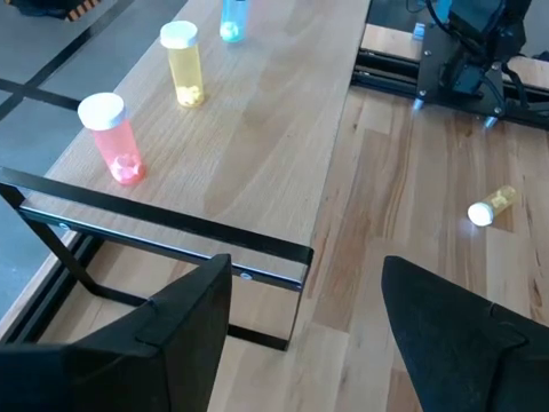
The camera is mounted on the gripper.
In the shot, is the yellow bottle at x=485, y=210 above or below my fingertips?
above

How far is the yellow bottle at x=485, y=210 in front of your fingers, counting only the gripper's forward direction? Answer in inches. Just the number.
12.0

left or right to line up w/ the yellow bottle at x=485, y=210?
right

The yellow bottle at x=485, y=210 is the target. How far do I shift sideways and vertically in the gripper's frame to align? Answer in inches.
right by 8.9 / down by 3.6

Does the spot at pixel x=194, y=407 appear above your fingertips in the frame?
no

